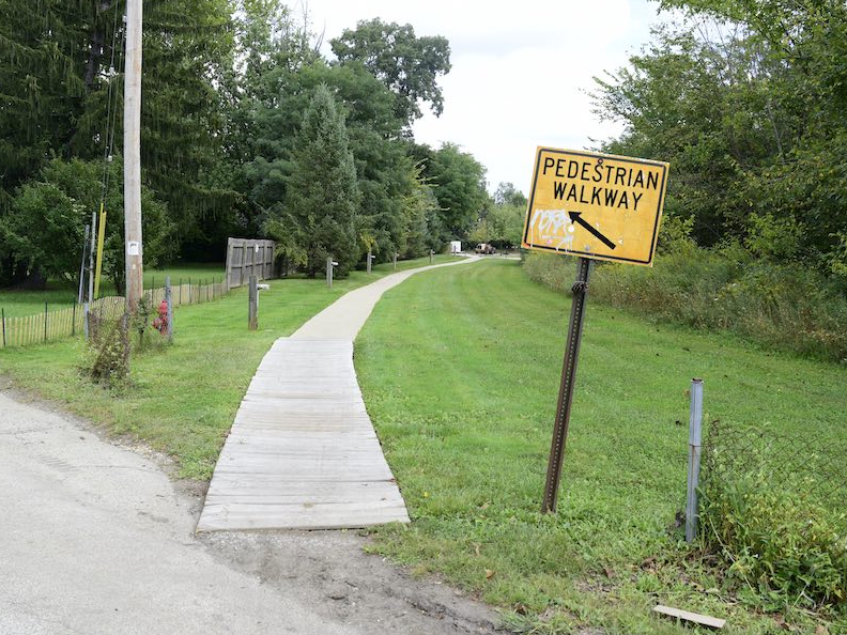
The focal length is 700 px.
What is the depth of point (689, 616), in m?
3.52
